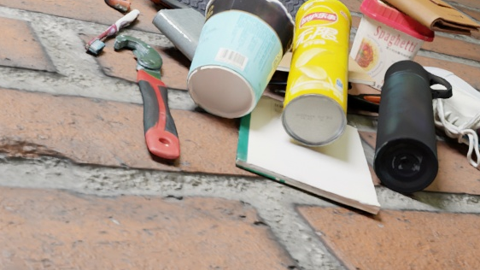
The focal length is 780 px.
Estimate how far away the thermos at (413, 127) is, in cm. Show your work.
Opposite edges: (419, 64), (396, 192)
Actual span parallel to the image plane ≈ 15.6 cm
Span in pixels = √((419 - 396)² + (192 - 64)²) = 130 px
Distance = focal length × actual span / span in pixels = 780 × 15.6 / 130 = 93.6 cm
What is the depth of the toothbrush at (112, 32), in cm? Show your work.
Opposite edges: (88, 52), (139, 11)
Actual span parallel to the image plane ≈ 8.2 cm
Span in pixels = √((139 - 88)² + (52 - 11)²) = 65 px
Distance = focal length × actual span / span in pixels = 780 × 8.2 / 65 = 98.4 cm
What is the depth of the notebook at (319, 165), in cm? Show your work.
Opposite edges: (238, 132), (373, 180)
Actual span parallel to the image plane ≈ 15.8 cm
Span in pixels = √((373 - 238)² + (180 - 132)²) = 143 px
Distance = focal length × actual span / span in pixels = 780 × 15.8 / 143 = 86.2 cm
